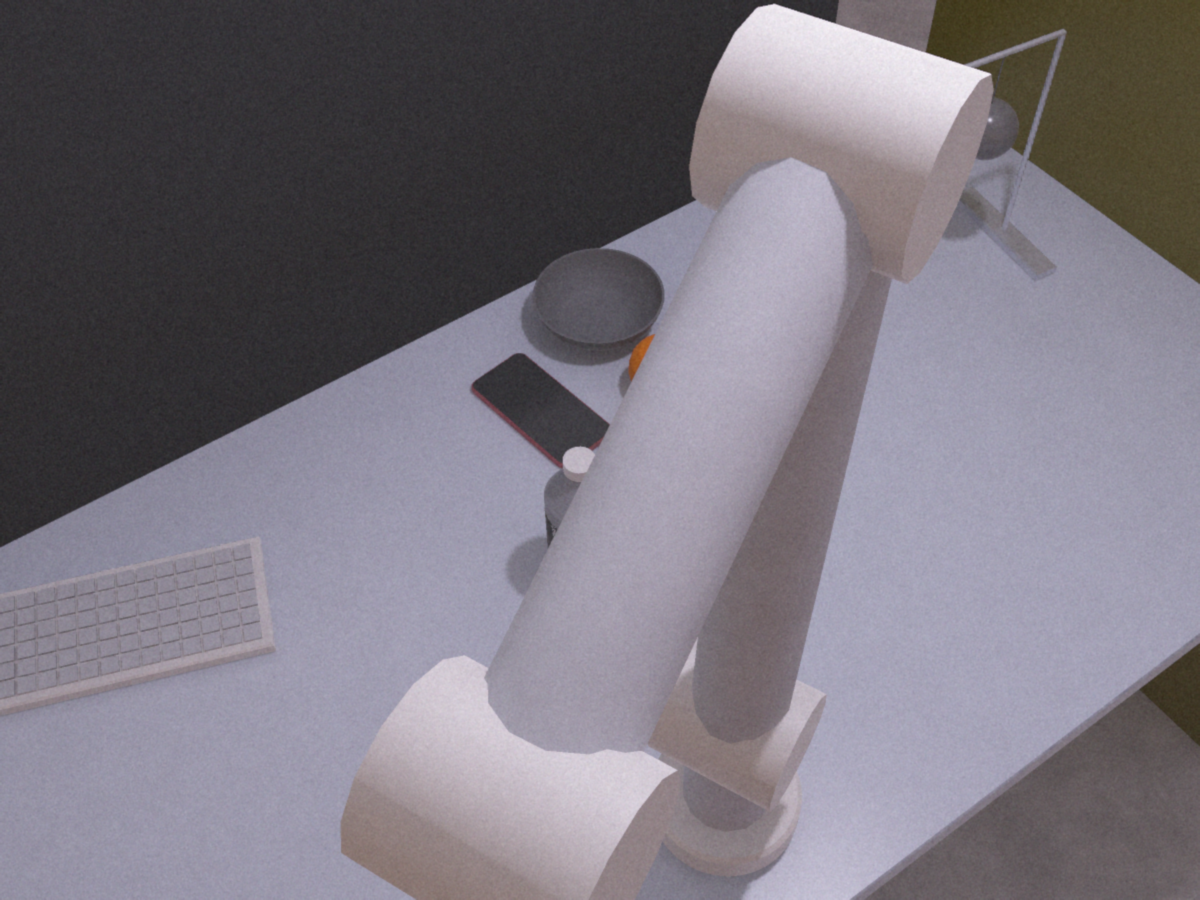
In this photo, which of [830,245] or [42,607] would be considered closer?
[830,245]

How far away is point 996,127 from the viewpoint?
4.658ft

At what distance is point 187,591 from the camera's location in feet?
4.298

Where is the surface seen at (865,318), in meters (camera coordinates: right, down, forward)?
(0.133, -0.066, 0.676)

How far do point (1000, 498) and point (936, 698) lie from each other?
248 millimetres

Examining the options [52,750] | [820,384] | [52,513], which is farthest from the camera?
[52,513]

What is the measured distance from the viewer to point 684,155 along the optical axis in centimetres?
192.4

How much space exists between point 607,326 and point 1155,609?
649 mm

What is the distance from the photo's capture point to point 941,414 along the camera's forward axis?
1.455 meters

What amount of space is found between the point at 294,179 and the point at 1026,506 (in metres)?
0.881

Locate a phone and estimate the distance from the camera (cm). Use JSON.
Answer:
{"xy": [540, 407], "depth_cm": 145.8}

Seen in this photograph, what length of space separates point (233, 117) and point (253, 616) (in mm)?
535

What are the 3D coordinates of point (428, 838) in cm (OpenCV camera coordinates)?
(-6.8, 15.3, 53.2)

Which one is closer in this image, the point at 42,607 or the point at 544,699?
the point at 544,699

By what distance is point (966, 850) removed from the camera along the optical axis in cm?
188.7

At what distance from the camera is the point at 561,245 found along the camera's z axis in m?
1.895

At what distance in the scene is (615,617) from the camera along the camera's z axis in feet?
1.809

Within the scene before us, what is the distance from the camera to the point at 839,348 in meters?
0.686

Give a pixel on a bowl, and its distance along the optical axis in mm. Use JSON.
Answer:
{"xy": [598, 298], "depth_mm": 1562}
